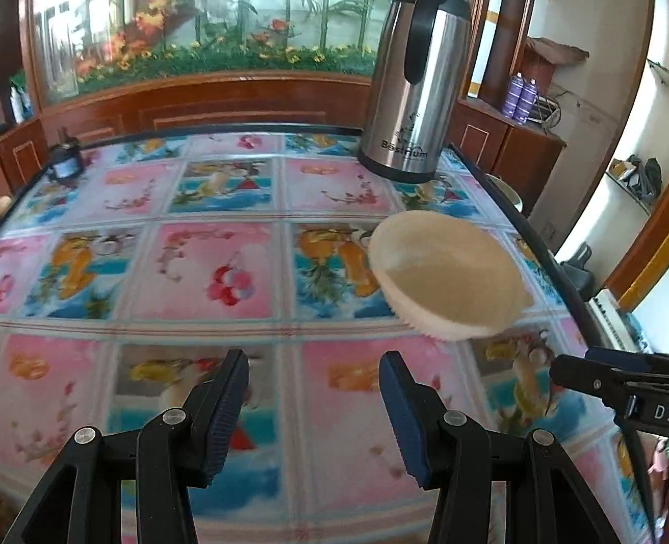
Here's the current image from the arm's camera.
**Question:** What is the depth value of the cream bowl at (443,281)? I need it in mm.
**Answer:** 296

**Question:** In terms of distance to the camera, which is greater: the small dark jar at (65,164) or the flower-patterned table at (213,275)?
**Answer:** small dark jar

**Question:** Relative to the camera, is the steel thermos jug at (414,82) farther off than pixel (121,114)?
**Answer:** Nope

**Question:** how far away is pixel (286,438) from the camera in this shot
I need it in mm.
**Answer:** 179

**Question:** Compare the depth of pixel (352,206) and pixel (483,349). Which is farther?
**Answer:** pixel (352,206)

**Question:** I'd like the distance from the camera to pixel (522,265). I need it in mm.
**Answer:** 340

